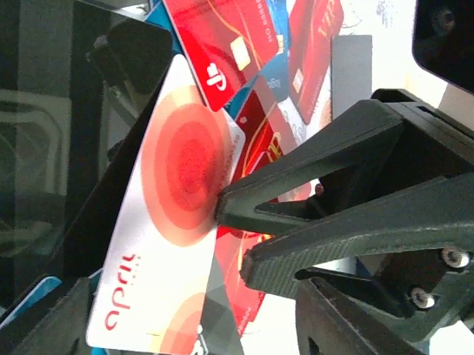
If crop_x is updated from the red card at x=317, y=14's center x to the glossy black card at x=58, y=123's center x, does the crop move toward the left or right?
Left.
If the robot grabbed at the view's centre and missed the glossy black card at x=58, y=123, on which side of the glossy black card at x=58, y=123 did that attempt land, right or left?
Right.
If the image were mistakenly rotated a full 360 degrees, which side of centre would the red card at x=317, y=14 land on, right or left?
Right.
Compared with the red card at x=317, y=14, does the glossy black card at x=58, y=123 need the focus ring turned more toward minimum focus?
Yes.
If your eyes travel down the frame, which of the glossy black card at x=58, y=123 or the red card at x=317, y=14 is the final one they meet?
The glossy black card.
